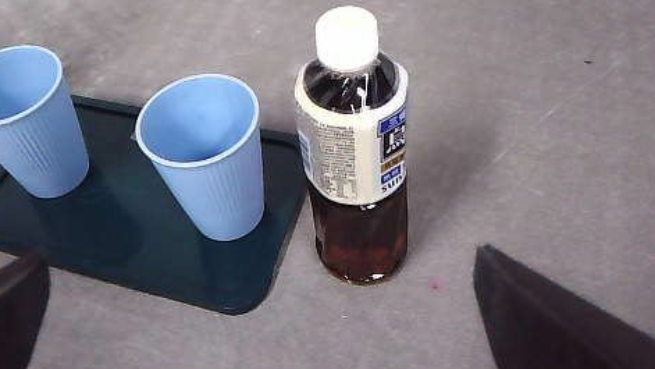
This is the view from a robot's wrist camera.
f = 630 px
Q1. Verify: width of the dark bottle at [359, 151] > 3.2 cm?
A1. Yes.

Q2. At what distance from the camera does the dark bottle at [359, 151] appear?
A2. 32.8 cm.

Q3. Along the viewing direction, how far away is the tray at [127, 245]?
A3. 47.4 cm.

Q4. I need the actual distance from the tray at [127, 245] to the dark bottle at [359, 151], not the on-screen one.
A4. 22.6 cm.

